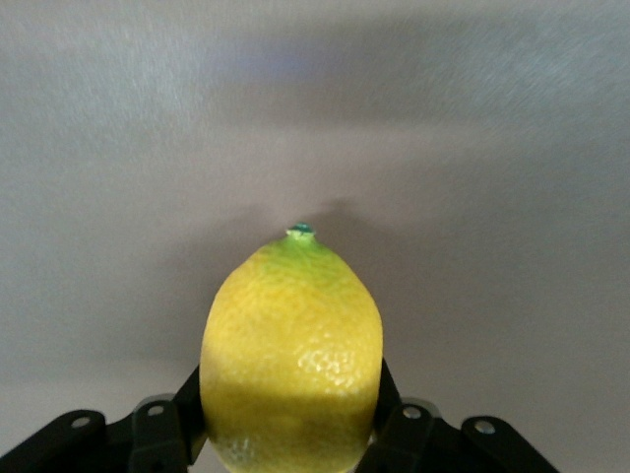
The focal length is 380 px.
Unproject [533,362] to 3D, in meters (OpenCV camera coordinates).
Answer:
(0.104, 0.059, 0.184)

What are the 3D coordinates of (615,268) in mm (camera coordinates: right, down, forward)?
(131, 12, 166)

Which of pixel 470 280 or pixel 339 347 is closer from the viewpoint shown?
pixel 339 347

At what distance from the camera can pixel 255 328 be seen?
10.7cm

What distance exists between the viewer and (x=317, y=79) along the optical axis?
0.133 metres

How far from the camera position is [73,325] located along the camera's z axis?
168mm

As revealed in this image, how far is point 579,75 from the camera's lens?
0.444 feet

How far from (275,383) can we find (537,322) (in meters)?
0.135

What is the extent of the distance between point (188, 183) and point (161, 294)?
0.168ft

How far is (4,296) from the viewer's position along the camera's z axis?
0.530 ft

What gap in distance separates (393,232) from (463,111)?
0.170 feet

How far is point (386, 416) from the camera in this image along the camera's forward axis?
4.78 inches

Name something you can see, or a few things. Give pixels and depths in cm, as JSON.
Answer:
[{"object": "yellow lemon", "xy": [292, 345], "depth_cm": 10.4}]

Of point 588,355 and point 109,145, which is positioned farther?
point 588,355

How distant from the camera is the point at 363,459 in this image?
90 millimetres

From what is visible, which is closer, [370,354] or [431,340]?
[370,354]

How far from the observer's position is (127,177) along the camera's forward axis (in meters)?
0.144

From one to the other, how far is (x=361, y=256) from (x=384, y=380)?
5.0 cm
